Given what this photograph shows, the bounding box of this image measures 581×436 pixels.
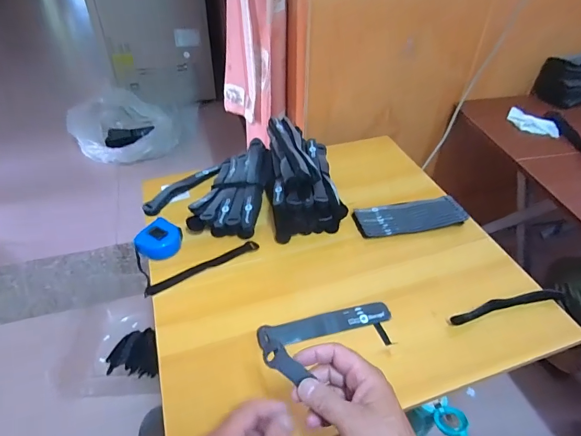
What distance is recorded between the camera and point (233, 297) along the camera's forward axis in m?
0.63

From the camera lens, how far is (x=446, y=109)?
1.04 m

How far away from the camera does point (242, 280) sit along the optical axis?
25.32 inches

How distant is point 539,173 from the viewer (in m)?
0.80

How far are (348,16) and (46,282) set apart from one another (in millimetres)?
1173

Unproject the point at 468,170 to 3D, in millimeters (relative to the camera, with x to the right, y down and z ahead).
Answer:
(478, -128, 1024)

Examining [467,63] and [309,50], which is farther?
[467,63]

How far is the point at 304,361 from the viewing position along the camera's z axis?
1.258 feet

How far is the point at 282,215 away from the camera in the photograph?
667 millimetres

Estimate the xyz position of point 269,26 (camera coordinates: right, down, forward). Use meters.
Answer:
(-0.049, -0.442, 0.884)

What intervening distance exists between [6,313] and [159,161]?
2.753 feet

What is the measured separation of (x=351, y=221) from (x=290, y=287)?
0.18 m

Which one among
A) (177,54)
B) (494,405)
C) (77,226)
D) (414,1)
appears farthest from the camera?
(177,54)

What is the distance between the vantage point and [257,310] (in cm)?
62.5

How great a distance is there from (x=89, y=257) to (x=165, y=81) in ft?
3.35

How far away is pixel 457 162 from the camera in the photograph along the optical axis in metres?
1.05

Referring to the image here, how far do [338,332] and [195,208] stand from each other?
0.33 m

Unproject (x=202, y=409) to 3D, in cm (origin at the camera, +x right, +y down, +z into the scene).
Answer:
(-11.2, 24.3, 48.4)

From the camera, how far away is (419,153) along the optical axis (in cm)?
110.7

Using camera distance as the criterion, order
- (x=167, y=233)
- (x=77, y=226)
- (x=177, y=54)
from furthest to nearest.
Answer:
(x=177, y=54)
(x=77, y=226)
(x=167, y=233)

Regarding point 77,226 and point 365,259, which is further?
point 77,226

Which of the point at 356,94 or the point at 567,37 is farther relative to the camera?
the point at 567,37

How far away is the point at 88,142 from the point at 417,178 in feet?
4.74
